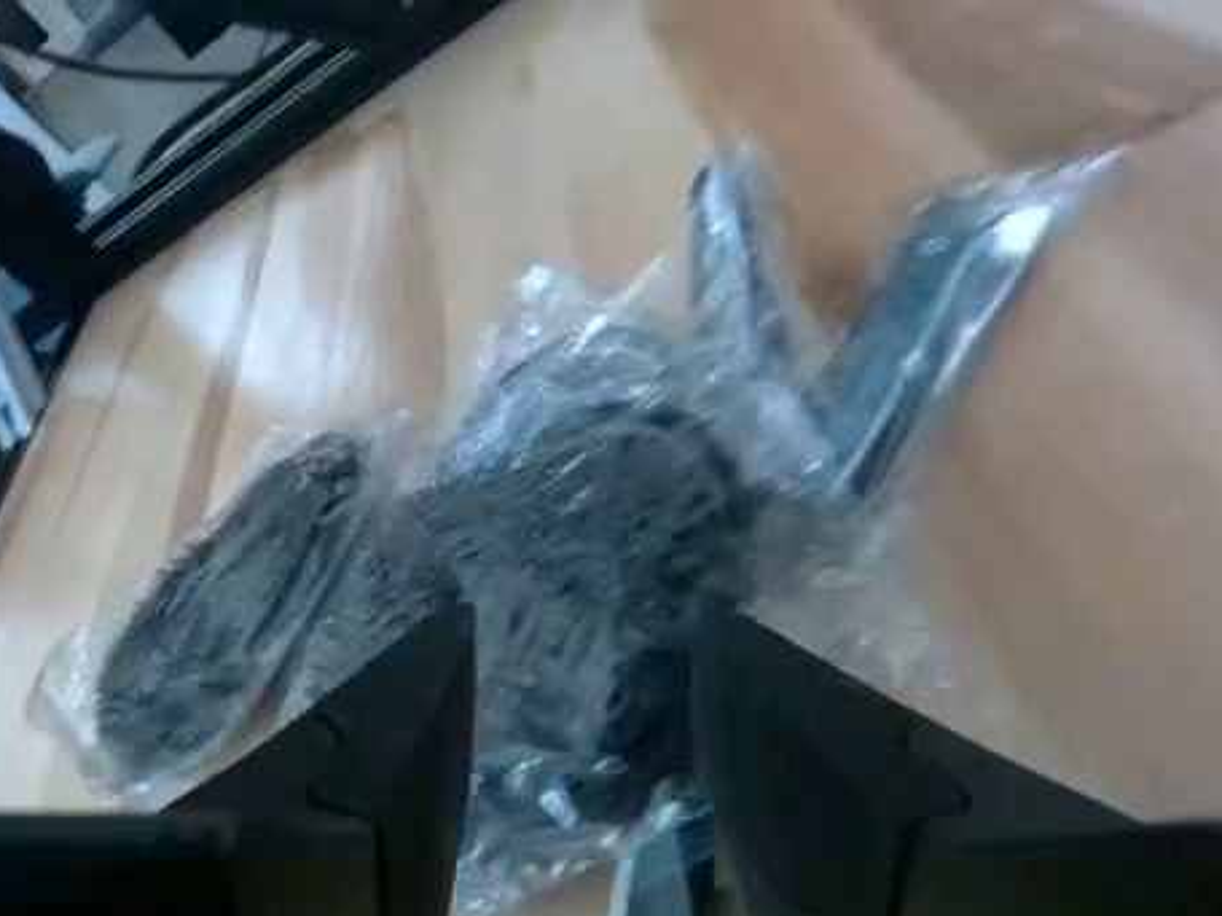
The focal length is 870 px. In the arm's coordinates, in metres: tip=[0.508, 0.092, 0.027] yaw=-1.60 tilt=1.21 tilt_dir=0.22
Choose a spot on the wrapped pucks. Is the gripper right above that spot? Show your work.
Wrapped pucks: pixel (568, 525)
Where the gripper would land: (710, 755)
Error right in the image ≈ -0.010 m
Error up in the image ≈ 0.036 m
Image right, in the arm's axes = (cos(yaw), sin(yaw)) = (cos(-1.60), sin(-1.60)) = (-0.029, -1.000)
Image up, in the arm's axes = (-sin(yaw), cos(yaw)) = (1.000, -0.029)
Move = error right × image right + error up × image up = -0.010 × (-0.029, -1.000) + 0.036 × (1.000, -0.029) = (0.036, 0.009) m
New position = tip + move = (0.508, 0.092) + (0.036, 0.009) = (0.544, 0.101) m
Distance to move = √(0.036² + 0.009²) = 0.037 m
Lined up (within 0.02 m)? 0.037 ≥ 0.02, so no
